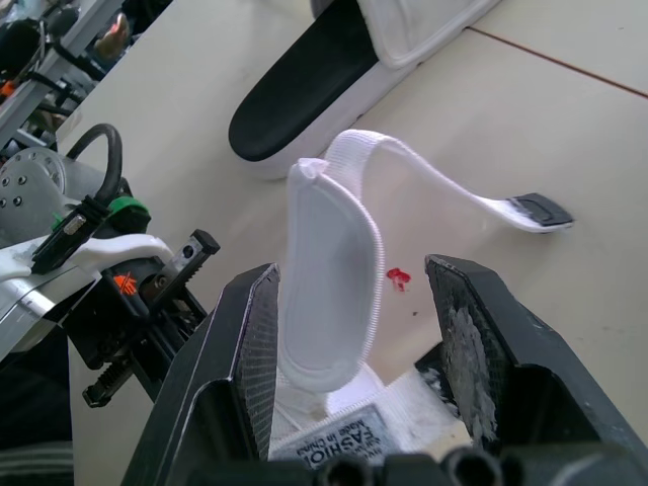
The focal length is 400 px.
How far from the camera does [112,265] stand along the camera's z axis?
179 mm

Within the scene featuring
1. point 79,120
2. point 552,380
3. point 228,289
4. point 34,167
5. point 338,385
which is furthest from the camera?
point 79,120

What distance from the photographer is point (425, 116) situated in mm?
234

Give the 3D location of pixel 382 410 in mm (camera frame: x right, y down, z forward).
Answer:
(20, 60, 142)

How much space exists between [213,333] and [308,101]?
0.746ft

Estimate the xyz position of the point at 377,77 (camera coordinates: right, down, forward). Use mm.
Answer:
(32, -108, 252)

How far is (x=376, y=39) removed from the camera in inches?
9.29

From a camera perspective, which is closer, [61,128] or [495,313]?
[495,313]

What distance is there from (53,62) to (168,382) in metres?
1.190

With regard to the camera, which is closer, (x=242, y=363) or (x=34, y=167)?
(x=242, y=363)

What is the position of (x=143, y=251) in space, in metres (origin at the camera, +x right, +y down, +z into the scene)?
(-0.091, 0.003, 0.194)

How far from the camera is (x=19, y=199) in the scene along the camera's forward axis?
0.195 metres

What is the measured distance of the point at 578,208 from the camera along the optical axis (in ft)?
0.541

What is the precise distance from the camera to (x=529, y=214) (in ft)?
0.543

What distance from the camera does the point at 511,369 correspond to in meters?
0.061

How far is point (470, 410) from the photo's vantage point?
0.076 m

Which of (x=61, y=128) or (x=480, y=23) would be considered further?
(x=61, y=128)

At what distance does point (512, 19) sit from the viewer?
0.757 ft

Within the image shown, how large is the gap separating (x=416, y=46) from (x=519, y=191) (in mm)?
123

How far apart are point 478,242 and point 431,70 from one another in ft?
0.422

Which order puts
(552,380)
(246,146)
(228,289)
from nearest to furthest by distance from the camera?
(552,380), (228,289), (246,146)

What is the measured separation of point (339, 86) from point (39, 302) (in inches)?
7.97

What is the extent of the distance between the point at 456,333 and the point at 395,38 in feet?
0.696
